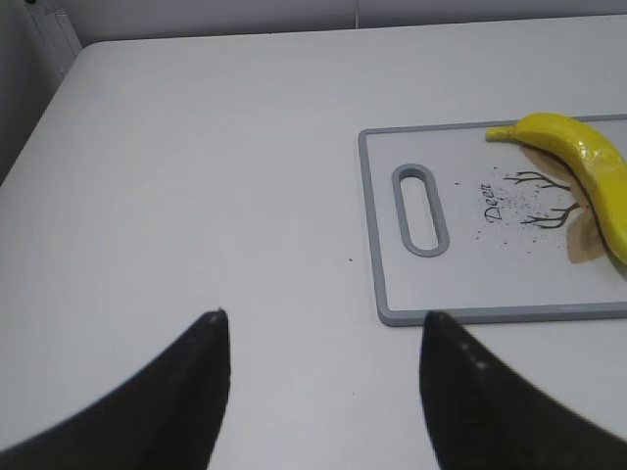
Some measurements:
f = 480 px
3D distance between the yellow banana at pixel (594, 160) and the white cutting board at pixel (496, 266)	139 millimetres.
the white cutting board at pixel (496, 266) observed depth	400 millimetres.
